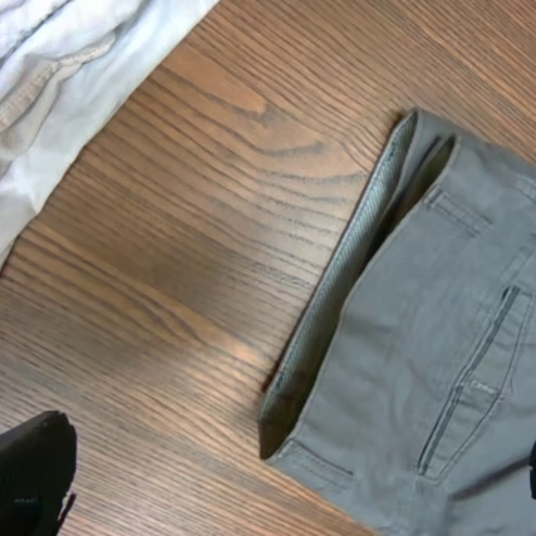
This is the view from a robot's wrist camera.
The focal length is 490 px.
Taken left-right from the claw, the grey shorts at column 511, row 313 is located 13.6 cm right.
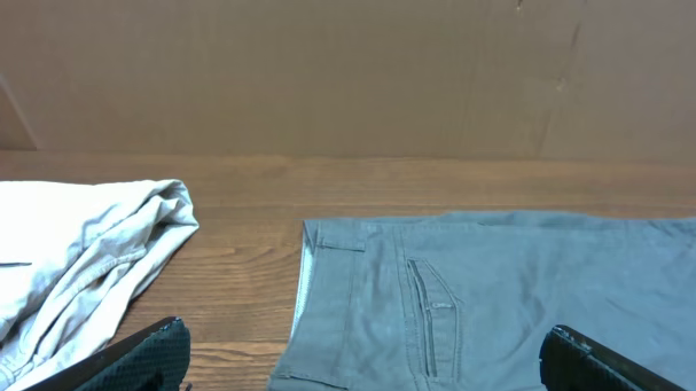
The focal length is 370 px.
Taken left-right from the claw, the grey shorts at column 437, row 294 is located 6.5 cm right.
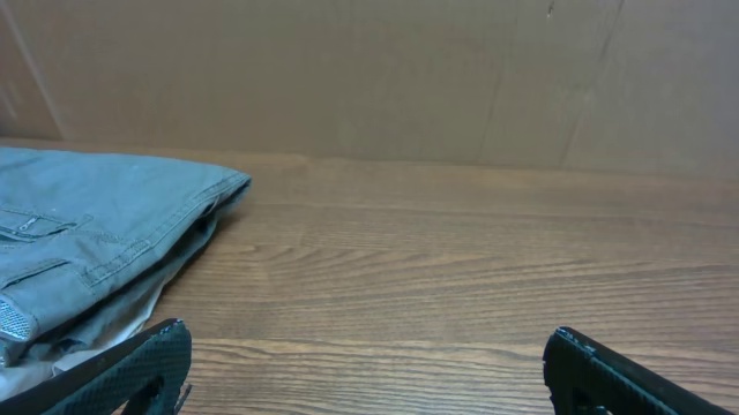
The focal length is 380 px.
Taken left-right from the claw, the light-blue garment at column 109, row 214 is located 20.9 cm left.
